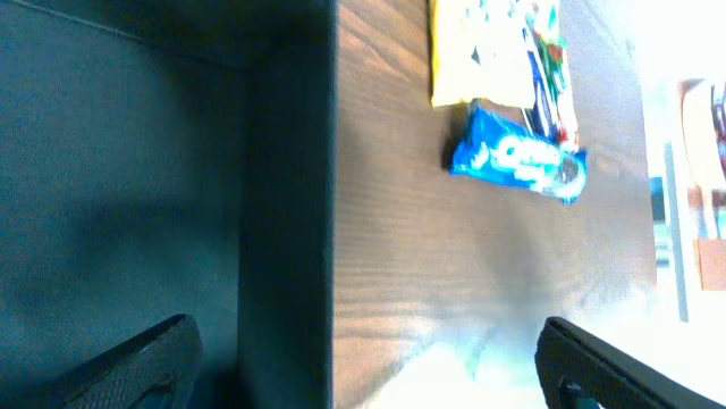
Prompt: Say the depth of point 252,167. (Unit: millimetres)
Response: 173 millimetres

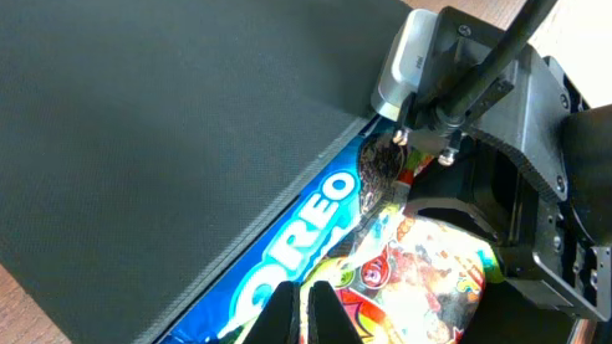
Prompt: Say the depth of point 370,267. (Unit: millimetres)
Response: 219 millimetres

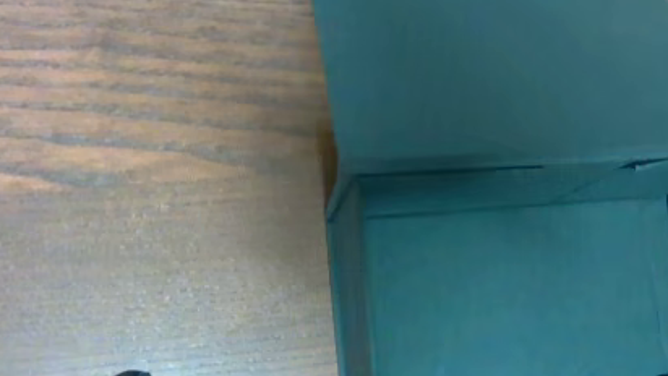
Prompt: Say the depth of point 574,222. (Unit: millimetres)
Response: 279 millimetres

